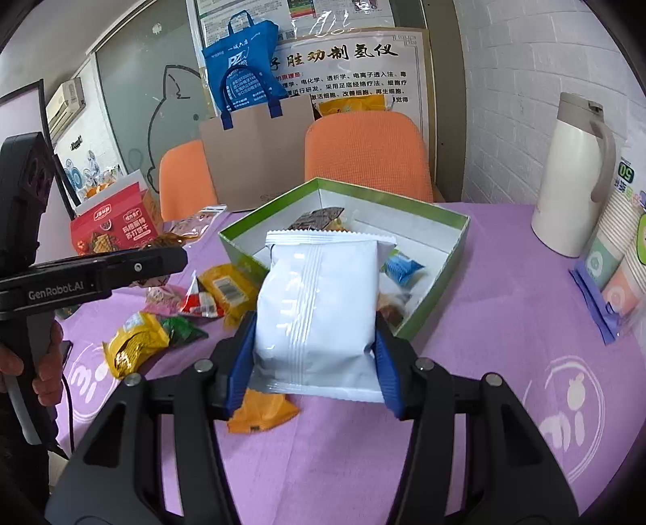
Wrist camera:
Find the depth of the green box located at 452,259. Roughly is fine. 238 mm
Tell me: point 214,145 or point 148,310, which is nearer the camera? point 148,310
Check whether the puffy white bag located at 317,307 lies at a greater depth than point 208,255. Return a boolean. false
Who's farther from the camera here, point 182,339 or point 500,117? point 500,117
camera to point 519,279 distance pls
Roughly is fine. 249 mm
